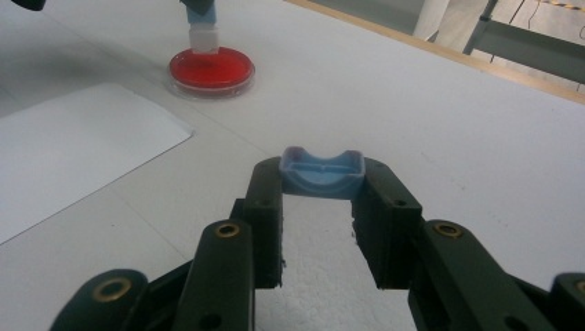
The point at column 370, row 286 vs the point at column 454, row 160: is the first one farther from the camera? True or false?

False

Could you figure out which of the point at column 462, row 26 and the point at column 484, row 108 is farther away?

The point at column 462, row 26 is further away.

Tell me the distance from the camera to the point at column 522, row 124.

Depth: 28.6 centimetres.

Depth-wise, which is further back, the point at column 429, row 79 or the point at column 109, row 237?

The point at column 429, row 79.

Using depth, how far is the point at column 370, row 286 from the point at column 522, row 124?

Best guess: 24.4 centimetres.

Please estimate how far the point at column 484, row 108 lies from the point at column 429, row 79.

Around 6.5 centimetres, point to point.

